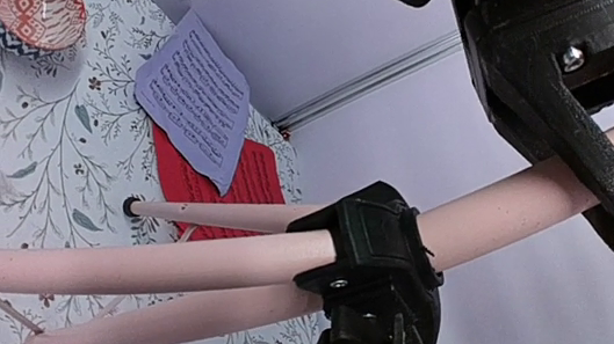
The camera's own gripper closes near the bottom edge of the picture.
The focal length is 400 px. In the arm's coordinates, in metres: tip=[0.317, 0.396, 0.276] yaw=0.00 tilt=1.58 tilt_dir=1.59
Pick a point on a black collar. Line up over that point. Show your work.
Black collar: pixel (365, 253)
Going straight down, the gripper lands at: (368, 342)
Offset right in the picture ≈ -0.023 m
Offset up in the picture ≈ 0.007 m
Picture right, in the arm's axes = (cos(yaw), sin(yaw)) = (cos(0.00), sin(0.00)) = (1.000, 0.000)
Picture up, in the arm's axes = (-sin(yaw), cos(yaw)) = (0.000, 1.000)
Move = offset right × picture right + offset up × picture up = -0.023 × (1.000, 0.000) + 0.007 × (0.000, 1.000) = (-0.023, 0.007) m
Goal = tip + move = (0.317, 0.396) + (-0.023, 0.007) = (0.294, 0.403) m
Distance to move = √((-0.023)² + 0.007²) = 0.024 m
Already lined up (within 0.02 m)? 0.024 ≥ 0.02, so no
